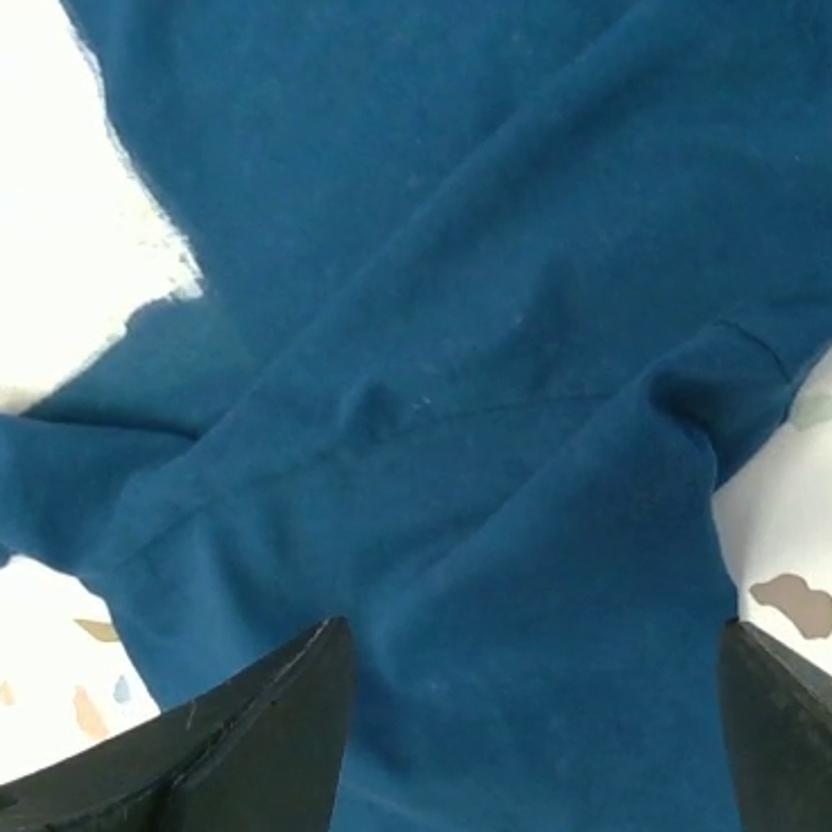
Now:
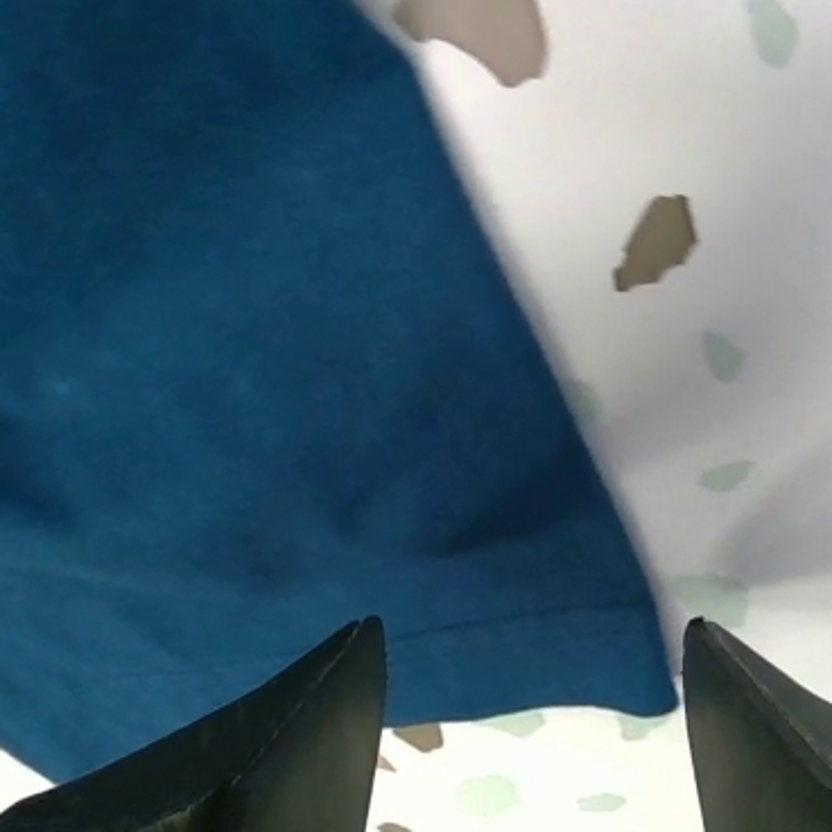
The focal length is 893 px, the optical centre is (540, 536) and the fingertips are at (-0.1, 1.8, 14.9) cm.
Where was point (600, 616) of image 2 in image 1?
out of view
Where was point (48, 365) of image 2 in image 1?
[436, 673]
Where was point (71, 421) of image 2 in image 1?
[430, 708]
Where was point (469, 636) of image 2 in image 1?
out of view
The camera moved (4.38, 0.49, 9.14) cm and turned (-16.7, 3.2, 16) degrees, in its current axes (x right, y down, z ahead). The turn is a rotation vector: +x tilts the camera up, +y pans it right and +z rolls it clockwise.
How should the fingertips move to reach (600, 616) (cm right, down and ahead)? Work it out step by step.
In image 1: out of view, so can't triangulate
Depth ≈ 16.7 cm
Right of the camera = (x − centre x) × depth / focal length = (600 − 540) × 16.7 / 893 = 1.1 cm
Down from the camera = (y − centre y) × depth / focal length = (616 − 536) × 16.7 / 893 = 1.5 cm
From the fingertips = (right, down, depth) − fingertips = (1.1, 1.5, 16.7) − (-0.1, 1.8, 14.9) = (1.2, -0.3, 1.8) cm
Between the fingers? maybe
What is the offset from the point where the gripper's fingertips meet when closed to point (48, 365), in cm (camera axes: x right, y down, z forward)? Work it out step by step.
In image 1: (436, 673)
Lens distortion: small
With the camera's turn undone = (436, 673) rotated by (16.7, -3.2, -16) degrees = (392, 445)
Disparity in x = 392 − 48 = 344 px
Pixels from centre = 392 − 540 = -148 px
Depth = (focal length × move right − pixels from centre × move ahead) / disparity = (893 × 4.38 − (-148) × 9.14) / 344 = (3911.34 − (-1352.72)) / 344 = 5264.06 / 344 = 15.3 cm
Right of the camera = (x − centre x) × depth / focal length = (48 − 540) × 15.3 / 893 = -8.4 cm
Down from the camera = (y − centre y) × depth / focal length = (365 − 536) × 15.3 / 893 = -2.9 cm
From the fingertips = (right, down, depth) − fingertips = (-8.4, -2.9, 15.3) − (-0.1, 1.8, 14.9) = (-8.3, -4.7, 0.4) cm
Between the fingers? no
